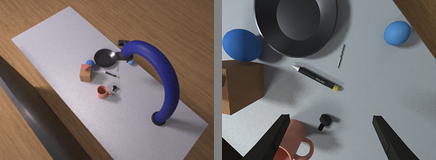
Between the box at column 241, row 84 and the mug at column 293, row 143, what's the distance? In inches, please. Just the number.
6.4
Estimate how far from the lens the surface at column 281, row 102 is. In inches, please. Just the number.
11.9
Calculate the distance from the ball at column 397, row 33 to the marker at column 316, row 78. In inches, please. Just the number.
6.9
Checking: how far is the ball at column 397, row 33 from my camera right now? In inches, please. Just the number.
7.6
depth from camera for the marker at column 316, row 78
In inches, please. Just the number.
10.3
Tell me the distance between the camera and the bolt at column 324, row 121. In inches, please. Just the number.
10.5
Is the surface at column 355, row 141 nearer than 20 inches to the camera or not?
yes
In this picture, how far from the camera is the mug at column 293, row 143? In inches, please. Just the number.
9.9
